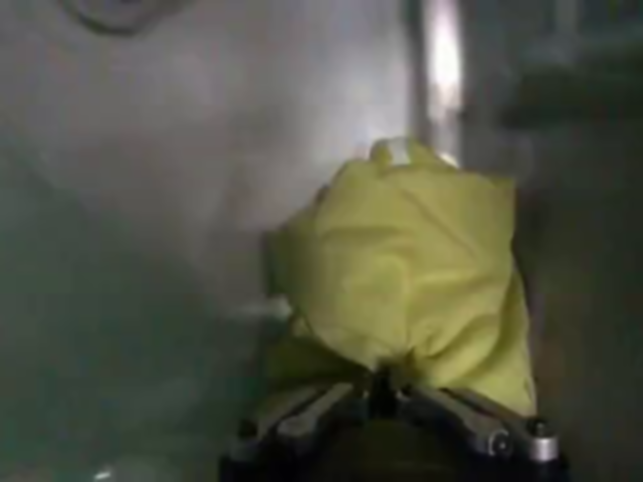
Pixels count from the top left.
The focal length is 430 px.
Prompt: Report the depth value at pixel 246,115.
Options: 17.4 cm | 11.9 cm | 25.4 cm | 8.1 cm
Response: 17.4 cm

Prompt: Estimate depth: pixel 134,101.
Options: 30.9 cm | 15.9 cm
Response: 15.9 cm

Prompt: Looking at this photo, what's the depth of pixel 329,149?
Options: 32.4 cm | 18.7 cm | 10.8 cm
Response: 18.7 cm

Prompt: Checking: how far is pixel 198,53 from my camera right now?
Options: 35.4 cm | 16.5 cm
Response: 16.5 cm

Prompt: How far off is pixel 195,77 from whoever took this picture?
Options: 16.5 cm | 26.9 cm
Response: 16.5 cm

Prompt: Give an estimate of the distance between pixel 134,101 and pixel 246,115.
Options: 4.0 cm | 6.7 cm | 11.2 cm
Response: 4.0 cm

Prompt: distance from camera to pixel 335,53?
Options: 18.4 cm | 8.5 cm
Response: 18.4 cm

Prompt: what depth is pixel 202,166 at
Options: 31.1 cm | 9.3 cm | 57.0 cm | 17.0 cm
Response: 17.0 cm

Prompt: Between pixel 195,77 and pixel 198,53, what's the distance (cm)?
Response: 0.9 cm

